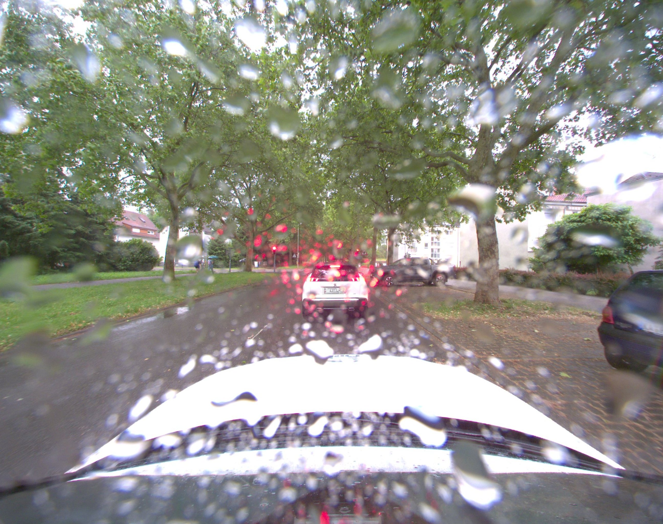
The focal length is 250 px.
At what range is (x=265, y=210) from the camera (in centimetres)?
3109

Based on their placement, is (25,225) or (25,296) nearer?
(25,296)

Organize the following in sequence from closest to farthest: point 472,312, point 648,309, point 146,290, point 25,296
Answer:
point 648,309 → point 472,312 → point 25,296 → point 146,290

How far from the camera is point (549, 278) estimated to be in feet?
41.7

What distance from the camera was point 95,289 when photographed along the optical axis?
10410mm

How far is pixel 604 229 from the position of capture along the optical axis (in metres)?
12.2

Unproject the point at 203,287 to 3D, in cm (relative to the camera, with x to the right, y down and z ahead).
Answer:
(-657, 132, 1228)

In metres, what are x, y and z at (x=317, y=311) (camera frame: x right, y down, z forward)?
(-0.47, 1.26, 6.20)

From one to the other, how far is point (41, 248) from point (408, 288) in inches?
1118

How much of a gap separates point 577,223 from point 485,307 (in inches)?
416

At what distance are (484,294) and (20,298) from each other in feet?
47.6

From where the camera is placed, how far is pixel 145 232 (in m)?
59.2

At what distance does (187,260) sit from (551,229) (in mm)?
55988

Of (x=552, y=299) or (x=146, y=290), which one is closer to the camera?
(x=552, y=299)

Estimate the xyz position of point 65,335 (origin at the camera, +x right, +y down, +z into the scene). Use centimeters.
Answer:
(-557, 151, 510)

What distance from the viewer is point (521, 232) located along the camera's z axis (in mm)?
22723

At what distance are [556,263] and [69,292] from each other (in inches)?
1011

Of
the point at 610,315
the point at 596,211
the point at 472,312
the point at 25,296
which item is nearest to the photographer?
the point at 610,315

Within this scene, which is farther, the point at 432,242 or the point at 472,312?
the point at 432,242

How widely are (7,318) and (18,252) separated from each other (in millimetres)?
22484

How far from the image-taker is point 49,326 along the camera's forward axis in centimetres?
517

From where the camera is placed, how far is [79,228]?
2324 cm

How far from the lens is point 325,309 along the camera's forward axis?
20.4 feet
